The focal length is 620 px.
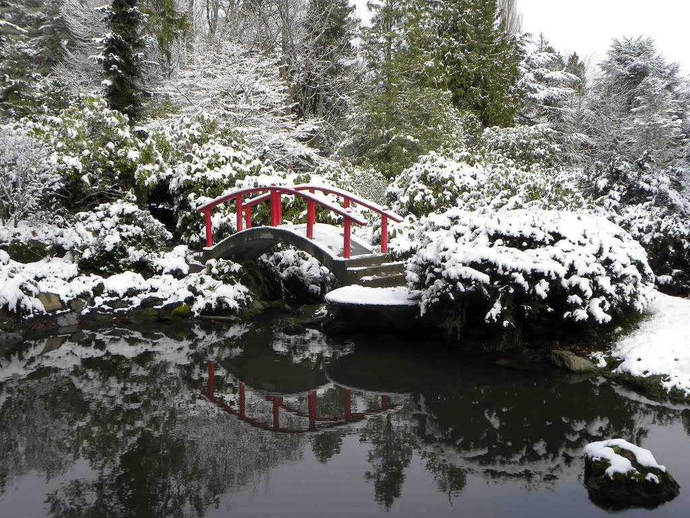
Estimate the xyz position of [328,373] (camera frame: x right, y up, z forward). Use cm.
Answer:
(-22, -153, 828)

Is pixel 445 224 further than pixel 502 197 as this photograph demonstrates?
No

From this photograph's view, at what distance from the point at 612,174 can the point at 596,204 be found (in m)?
1.04

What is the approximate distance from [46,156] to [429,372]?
9.32 m

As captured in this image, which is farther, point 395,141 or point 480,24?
point 480,24

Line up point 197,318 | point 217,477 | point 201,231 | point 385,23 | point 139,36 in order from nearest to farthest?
point 217,477 → point 197,318 → point 201,231 → point 139,36 → point 385,23

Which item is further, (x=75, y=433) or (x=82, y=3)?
(x=82, y=3)

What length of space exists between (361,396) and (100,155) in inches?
362

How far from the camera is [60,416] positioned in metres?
6.66

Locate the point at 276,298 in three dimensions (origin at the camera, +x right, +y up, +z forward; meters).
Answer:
(-1.40, -0.81, 12.73)

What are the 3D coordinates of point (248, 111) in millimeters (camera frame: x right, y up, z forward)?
(-2817, 4319, 18188)

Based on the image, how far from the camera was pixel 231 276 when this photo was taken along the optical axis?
11938 millimetres

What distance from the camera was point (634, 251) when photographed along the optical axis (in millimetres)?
8391

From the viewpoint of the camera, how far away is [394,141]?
17750mm

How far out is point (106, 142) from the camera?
14227 millimetres

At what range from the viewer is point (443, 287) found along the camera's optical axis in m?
8.23

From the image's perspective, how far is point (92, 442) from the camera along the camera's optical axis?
235 inches

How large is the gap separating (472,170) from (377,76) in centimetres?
812

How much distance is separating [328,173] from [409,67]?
669cm

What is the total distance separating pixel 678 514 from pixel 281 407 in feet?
13.5

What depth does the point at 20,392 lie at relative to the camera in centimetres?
743

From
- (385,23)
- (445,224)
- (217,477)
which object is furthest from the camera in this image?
(385,23)

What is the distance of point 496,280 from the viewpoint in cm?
803
